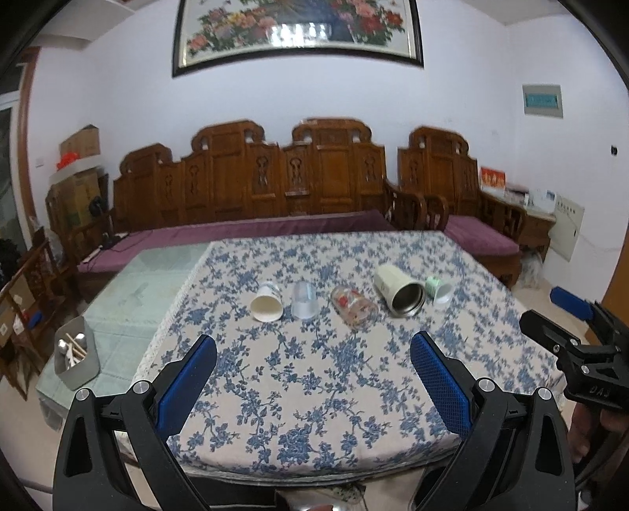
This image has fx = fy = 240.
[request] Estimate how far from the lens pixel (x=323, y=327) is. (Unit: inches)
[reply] 20.1 in
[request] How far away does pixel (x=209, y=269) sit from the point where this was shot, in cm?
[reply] 73.4 cm
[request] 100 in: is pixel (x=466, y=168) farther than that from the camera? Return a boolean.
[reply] false
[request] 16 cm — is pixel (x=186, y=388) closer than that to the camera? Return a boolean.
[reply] true
